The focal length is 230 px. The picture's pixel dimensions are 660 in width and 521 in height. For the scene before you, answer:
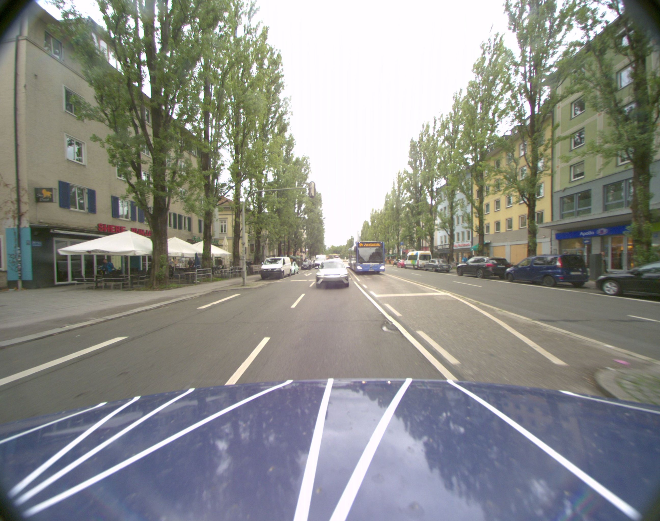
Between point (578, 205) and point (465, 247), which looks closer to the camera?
point (578, 205)

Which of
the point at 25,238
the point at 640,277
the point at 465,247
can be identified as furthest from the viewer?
the point at 465,247

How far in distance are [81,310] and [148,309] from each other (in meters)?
2.26

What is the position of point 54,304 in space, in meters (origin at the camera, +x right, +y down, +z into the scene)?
(-11.26, 1.68, 9.44)

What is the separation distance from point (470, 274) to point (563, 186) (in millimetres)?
14789

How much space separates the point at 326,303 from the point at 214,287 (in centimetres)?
925

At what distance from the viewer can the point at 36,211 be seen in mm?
12909

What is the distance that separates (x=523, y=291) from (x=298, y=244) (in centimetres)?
4363

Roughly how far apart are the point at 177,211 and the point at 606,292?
31.6 metres

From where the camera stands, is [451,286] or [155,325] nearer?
[155,325]

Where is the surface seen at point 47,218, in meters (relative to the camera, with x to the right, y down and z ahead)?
(-16.41, -2.59, 13.40)

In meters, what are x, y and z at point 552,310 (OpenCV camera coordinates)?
(6.91, 1.47, 7.23)

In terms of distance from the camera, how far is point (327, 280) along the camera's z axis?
11.8 metres

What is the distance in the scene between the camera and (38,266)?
12910 mm

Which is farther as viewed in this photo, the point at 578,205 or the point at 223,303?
the point at 578,205

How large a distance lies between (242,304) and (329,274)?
16.4 ft

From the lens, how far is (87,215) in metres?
15.5

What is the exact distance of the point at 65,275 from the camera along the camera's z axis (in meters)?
14.9

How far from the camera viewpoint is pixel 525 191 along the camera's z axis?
1747cm

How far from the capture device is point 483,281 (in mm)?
16146

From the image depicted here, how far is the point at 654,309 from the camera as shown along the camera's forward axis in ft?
23.5

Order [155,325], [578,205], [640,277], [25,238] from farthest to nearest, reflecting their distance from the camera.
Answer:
1. [578,205]
2. [25,238]
3. [640,277]
4. [155,325]

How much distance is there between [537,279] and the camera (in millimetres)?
12594
